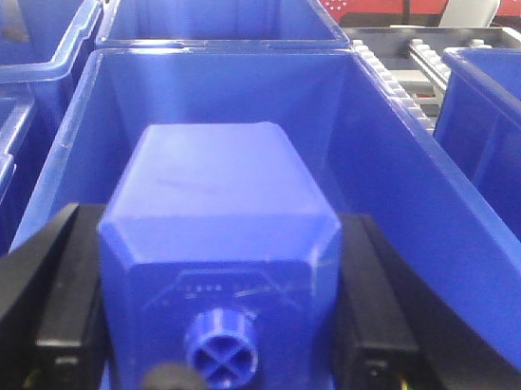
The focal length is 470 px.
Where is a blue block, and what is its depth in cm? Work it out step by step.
Position in the image: (220, 228)
Endpoints: (101, 256), (338, 256)
Apparent size = 338 - 101 = 237 px
True size ≈ 4.0 cm
Distance = focal length * true size / apparent size = 470 * 4.0 / 237 = 7.9 cm
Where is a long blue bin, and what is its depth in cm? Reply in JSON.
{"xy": [376, 164], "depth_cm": 51.3}
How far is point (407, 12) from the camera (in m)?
1.807
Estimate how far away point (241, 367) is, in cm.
7.9
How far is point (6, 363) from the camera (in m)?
0.070
